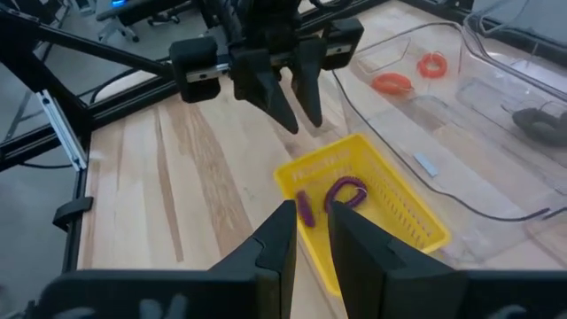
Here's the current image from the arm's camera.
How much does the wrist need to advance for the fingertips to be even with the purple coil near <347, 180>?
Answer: About 227 mm along the axis.
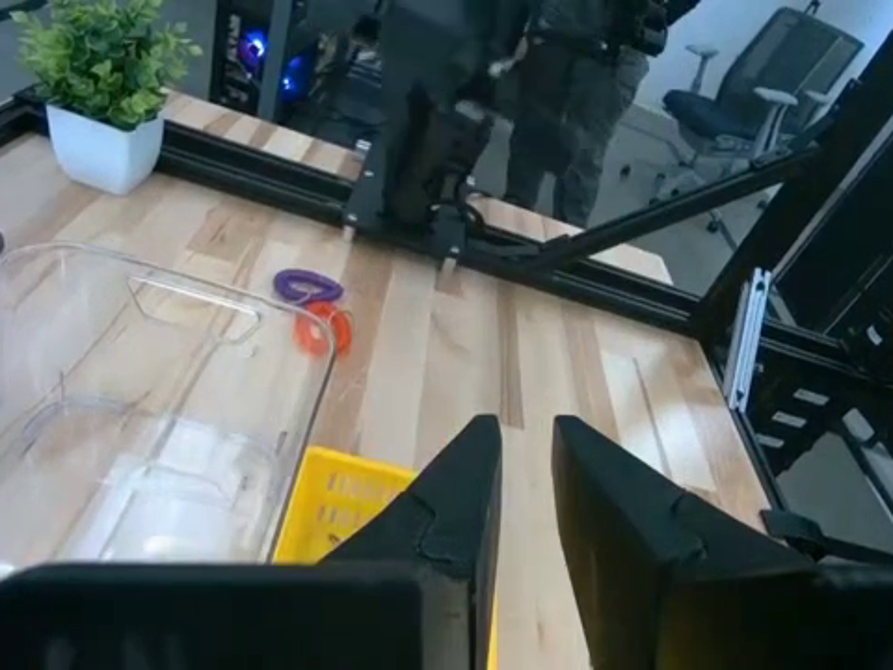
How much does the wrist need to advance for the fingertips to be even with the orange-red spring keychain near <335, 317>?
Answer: About 387 mm along the axis.
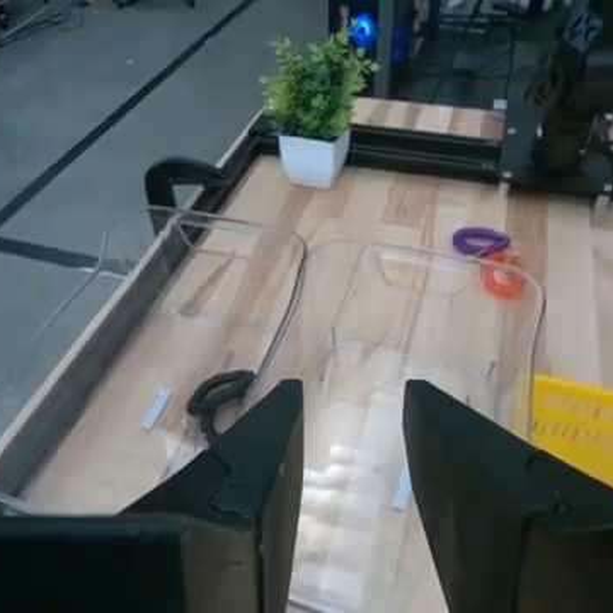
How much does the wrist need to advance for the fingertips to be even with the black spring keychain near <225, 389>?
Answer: About 301 mm along the axis.
